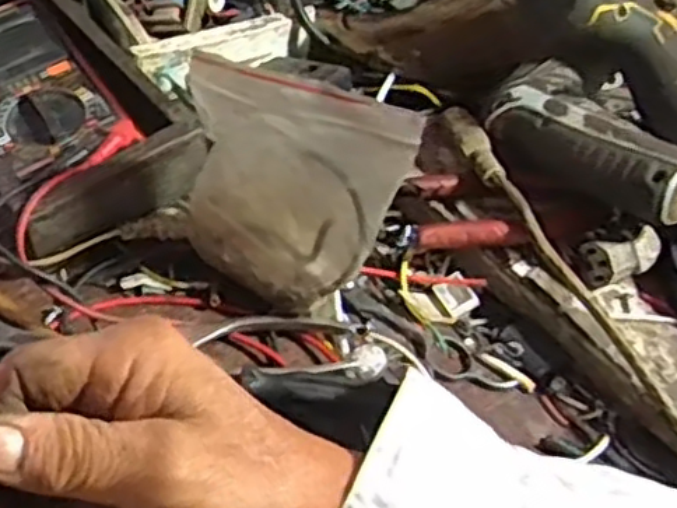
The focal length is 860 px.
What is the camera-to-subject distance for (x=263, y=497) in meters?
0.277

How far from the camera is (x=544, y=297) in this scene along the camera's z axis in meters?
0.460

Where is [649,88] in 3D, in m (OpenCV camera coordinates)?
(0.160, -0.087, 0.476)

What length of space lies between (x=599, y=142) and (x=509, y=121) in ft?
0.175

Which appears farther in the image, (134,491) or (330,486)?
(330,486)

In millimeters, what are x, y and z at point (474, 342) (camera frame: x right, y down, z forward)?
(69, 45, 466)

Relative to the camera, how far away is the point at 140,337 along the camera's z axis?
282mm

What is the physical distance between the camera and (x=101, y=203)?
43.4 cm

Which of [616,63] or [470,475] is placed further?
[616,63]

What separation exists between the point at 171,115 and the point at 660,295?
0.872 ft

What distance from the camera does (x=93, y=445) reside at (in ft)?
0.874

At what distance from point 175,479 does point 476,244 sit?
25.3 cm

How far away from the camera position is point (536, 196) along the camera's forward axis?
19.70 inches

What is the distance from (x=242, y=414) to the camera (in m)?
0.290

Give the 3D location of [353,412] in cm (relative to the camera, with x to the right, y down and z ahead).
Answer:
(0.5, 7.1, 39.8)

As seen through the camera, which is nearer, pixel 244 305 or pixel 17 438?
pixel 17 438

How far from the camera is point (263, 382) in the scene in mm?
399

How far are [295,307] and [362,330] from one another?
0.134 feet

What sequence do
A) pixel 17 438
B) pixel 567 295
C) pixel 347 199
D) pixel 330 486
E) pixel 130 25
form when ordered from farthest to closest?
pixel 130 25
pixel 567 295
pixel 347 199
pixel 330 486
pixel 17 438

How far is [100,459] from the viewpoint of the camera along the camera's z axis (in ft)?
0.868

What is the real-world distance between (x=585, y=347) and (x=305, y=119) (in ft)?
0.612

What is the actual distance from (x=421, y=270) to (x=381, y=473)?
0.206 m

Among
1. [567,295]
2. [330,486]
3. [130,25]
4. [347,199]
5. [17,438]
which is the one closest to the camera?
[17,438]
